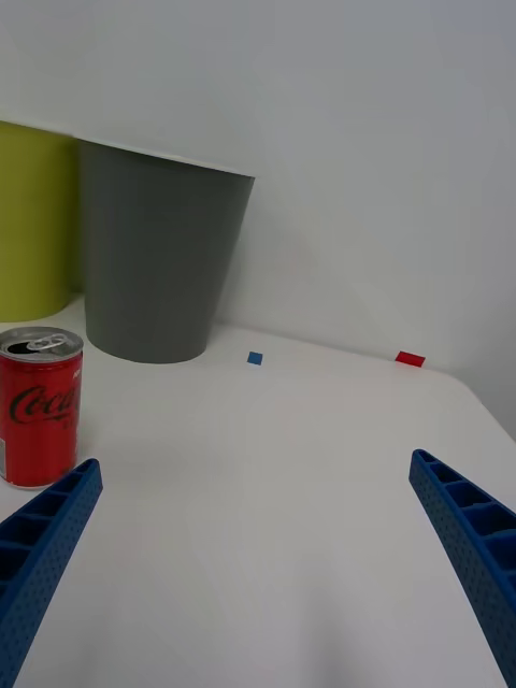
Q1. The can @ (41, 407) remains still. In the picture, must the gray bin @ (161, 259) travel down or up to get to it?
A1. down

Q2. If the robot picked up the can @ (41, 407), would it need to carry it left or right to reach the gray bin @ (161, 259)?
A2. right

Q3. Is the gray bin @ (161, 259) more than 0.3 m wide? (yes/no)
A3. no

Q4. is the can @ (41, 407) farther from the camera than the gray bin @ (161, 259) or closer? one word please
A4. closer

